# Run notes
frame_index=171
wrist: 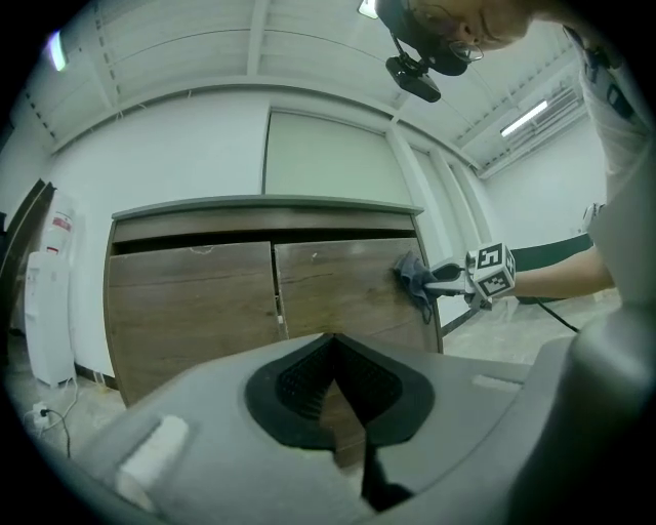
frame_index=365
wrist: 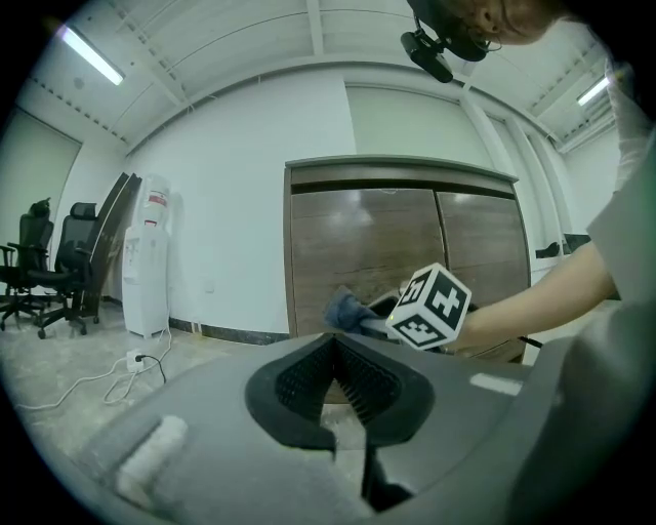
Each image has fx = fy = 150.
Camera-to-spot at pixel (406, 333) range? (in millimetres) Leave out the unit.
169
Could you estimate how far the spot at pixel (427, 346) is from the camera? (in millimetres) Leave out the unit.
155
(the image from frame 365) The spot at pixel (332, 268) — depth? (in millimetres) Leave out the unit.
324
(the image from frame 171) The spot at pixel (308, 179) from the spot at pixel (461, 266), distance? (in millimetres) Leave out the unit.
1202
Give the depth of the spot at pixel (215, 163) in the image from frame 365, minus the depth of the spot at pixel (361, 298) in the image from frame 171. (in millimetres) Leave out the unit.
677
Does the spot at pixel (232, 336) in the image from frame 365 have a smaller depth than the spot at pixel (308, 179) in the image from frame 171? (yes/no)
Yes.
